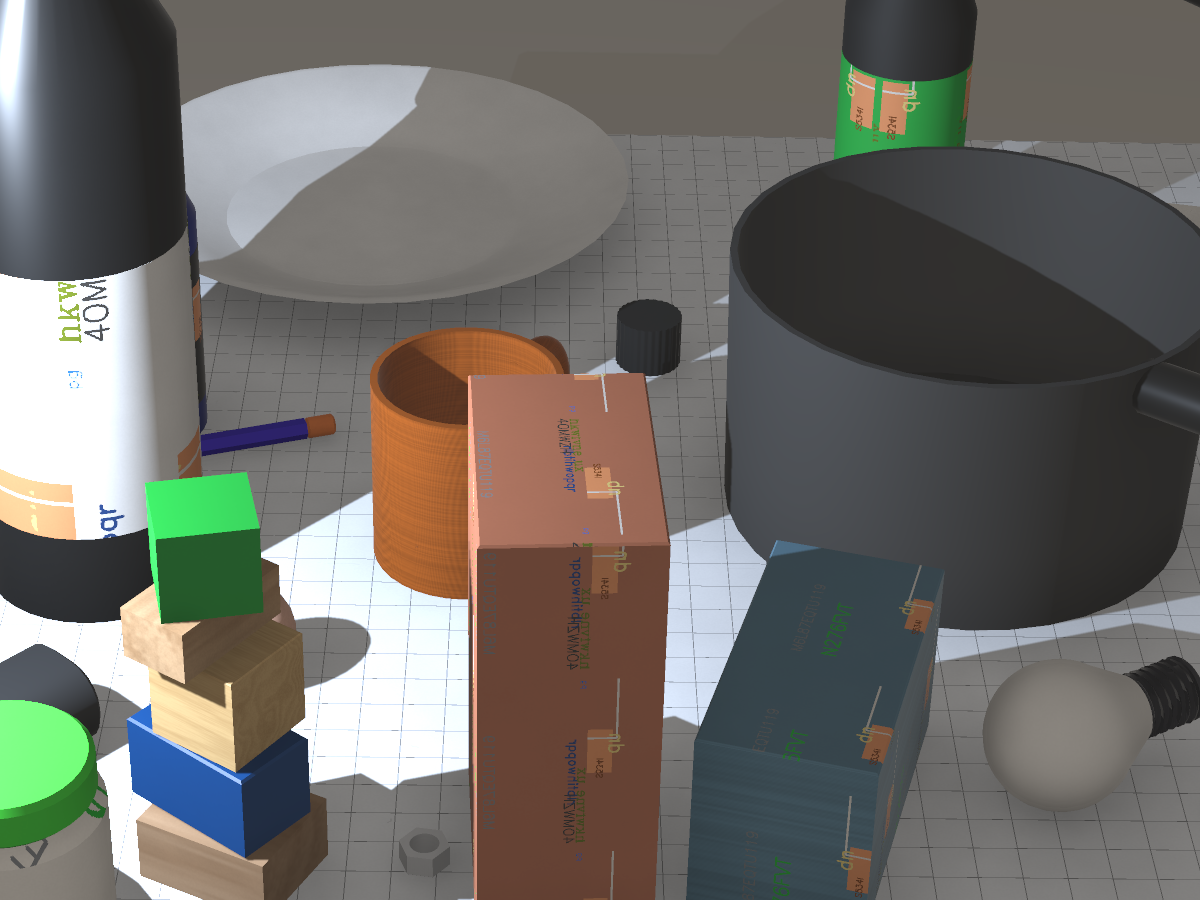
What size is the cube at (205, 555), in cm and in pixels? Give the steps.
Physical size ≈ 4.7 cm
Endpoints: (198, 477), (212, 617)
Apparent size = √((212 - 198)² + (617 - 477)²) = 141 px
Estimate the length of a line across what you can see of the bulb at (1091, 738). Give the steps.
Physical size ≈ 5.0 cm
Endpoints: (1090, 665), (1093, 804)
Apparent size = √((1093 - 1090)² + (804 - 665)²) = 139 px
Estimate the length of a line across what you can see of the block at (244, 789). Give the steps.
Physical size ≈ 6.4 cm
Endpoints: (131, 768), (309, 801)
Apparent size = √((309 - 131)² + (801 - 768)²) = 181 px
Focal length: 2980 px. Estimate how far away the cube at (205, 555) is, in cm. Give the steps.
Depth = focal length × physical size / apparent size = 2980 × 4.7 / 141 = 99.3 cm
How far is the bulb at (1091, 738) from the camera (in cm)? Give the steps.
Depth = focal length × physical size / apparent size = 2980 × 5.0 / 139 = 107.2 cm
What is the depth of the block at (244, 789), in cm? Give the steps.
Depth = focal length × physical size / apparent size = 2980 × 6.4 / 181 = 105.4 cm
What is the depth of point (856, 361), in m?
1.134
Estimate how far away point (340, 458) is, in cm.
127.9
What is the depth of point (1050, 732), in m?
1.058
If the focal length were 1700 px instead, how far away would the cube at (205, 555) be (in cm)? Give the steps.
Depth = focal length × physical size / apparent size = 1700 × 4.7 / 141 = 56.7 cm
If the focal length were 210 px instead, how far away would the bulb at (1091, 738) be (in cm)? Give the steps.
Depth = focal length × physical size / apparent size = 210 × 5.0 / 139 = 7.6 cm
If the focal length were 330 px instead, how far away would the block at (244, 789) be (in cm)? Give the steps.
Depth = focal length × physical size / apparent size = 330 × 6.4 / 181 = 11.7 cm
